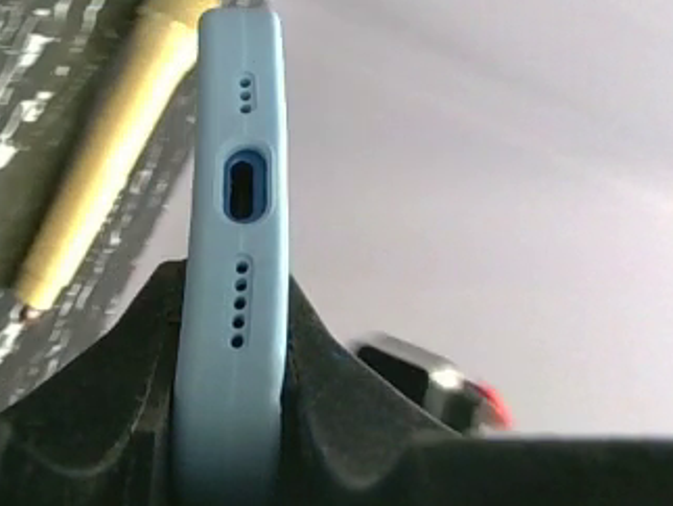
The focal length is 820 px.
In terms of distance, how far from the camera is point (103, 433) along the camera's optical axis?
7.5 centimetres

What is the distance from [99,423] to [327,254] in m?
0.766

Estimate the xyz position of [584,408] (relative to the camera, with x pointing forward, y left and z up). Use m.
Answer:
(0.837, -0.237, -0.149)

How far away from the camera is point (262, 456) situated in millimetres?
90

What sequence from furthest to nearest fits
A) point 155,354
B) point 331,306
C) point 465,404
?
point 331,306
point 465,404
point 155,354

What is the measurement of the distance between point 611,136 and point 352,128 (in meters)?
0.267

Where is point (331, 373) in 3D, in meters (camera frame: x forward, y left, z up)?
(0.096, 0.001, -0.014)

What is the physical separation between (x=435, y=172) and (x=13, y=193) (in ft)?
1.644

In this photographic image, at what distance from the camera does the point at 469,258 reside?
0.854m

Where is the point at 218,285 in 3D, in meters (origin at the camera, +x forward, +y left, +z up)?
(0.094, 0.014, -0.004)

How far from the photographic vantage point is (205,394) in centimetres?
8.9

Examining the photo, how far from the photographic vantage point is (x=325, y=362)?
0.099 m

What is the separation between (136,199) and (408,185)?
29.3cm

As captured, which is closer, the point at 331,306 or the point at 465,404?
the point at 465,404

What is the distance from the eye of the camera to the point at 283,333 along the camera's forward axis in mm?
95

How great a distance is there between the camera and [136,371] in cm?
9.4

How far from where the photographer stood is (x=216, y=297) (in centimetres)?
9.3

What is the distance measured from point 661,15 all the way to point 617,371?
37.8cm

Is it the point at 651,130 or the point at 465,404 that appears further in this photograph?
the point at 651,130

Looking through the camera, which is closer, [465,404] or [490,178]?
[465,404]

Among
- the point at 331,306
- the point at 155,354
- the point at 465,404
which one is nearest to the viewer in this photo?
the point at 155,354

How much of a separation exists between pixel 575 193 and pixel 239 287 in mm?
816

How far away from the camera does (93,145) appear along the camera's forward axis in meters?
0.506
